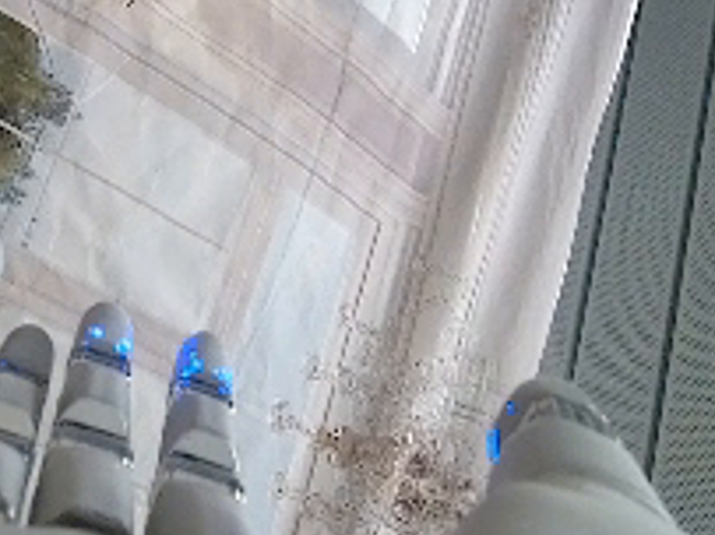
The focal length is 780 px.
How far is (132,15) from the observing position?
624 mm

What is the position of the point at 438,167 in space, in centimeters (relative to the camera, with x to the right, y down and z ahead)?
(6.9, -8.8, 82.2)

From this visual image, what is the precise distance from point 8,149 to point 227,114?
0.192 metres

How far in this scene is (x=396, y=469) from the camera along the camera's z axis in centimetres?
72.2

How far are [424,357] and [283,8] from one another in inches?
12.55

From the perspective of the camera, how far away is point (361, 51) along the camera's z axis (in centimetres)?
76.9

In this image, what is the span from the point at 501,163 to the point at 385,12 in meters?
0.188

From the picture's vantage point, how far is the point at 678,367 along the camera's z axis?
1594 mm

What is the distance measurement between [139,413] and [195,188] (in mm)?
177

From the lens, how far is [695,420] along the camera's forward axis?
152.5cm

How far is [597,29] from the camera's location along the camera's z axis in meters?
0.979

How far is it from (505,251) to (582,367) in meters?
0.960

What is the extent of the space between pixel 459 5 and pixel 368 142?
18.8 centimetres

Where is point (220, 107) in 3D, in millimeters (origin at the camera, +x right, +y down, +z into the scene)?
(-120, -124, 663)

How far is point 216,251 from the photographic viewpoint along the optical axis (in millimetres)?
642

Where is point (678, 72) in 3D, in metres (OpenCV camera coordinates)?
(0.646, -0.374, 1.924)

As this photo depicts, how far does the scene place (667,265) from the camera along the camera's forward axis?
1.709 m

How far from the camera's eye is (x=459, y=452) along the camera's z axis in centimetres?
78.9
